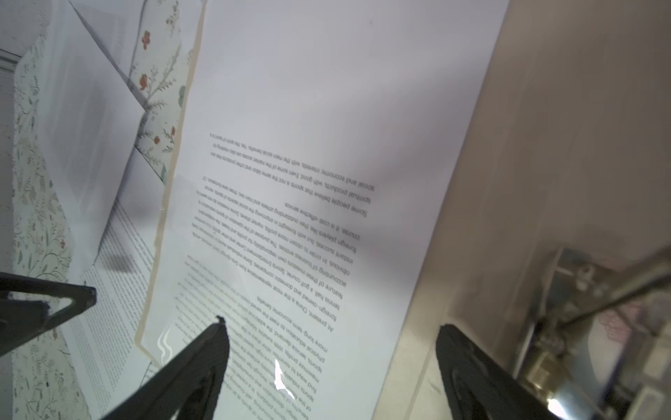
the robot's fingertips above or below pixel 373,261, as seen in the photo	below
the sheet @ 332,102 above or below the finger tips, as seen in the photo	above
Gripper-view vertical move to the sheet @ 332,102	up
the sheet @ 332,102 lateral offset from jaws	right by 1 millimetre
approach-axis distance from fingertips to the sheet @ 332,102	85 millimetres
